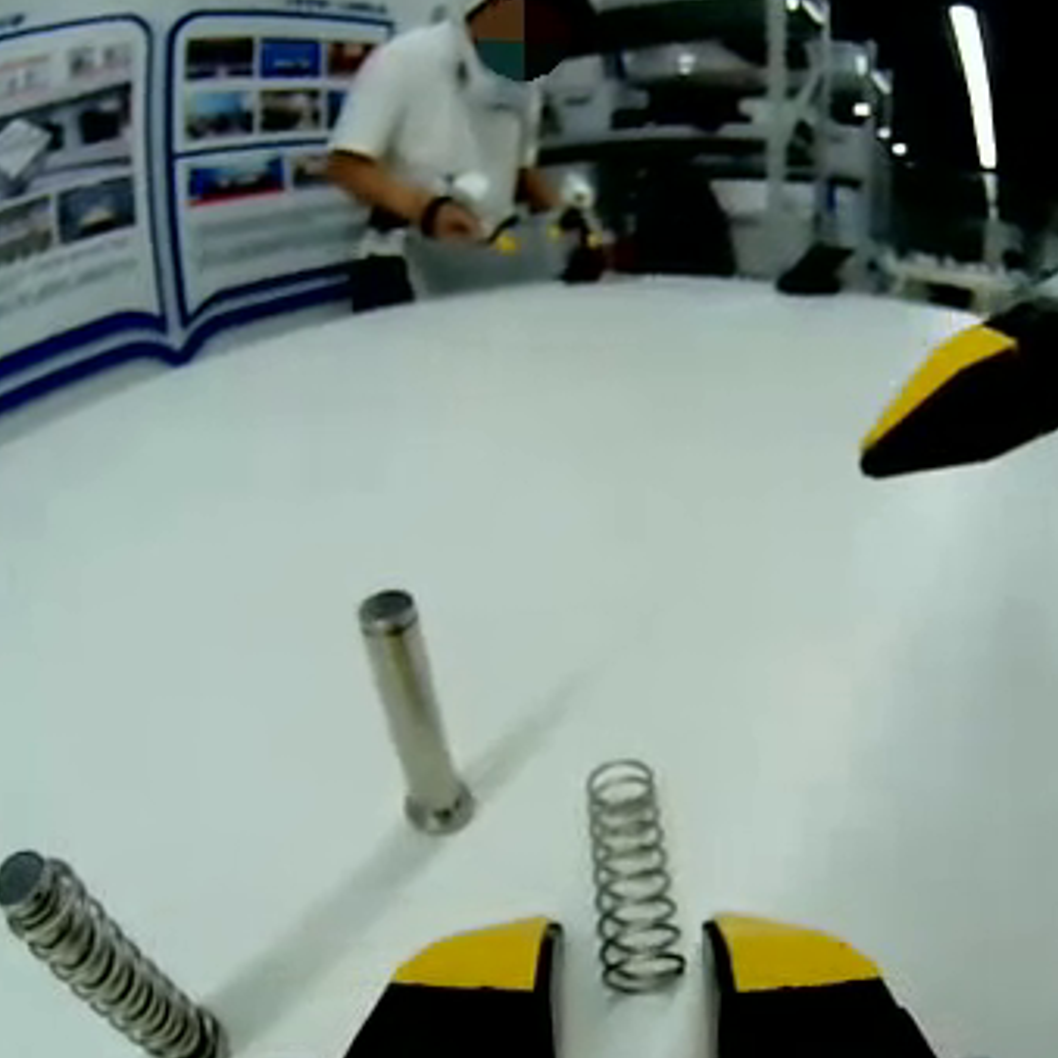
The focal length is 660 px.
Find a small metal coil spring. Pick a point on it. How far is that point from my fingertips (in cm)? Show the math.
Where the fingertips would meet: at (637, 918), depth ≈ 11.6 cm
Small metal coil spring: at (641, 934), depth ≈ 12.1 cm
Ahead = object depth - fingertip depth = 12.1 - 11.6 = 0.5 cm
Right of the fingertips ≈ 0.1 cm
Down from the fingertips ≈ 0.6 cm
Total distance = √(ahead² + right² + down²) = √(0.5² + 0.1² + 0.6²) = 0.8 cm
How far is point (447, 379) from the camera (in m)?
0.53
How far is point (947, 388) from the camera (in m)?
0.13
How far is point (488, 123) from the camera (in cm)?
114.4
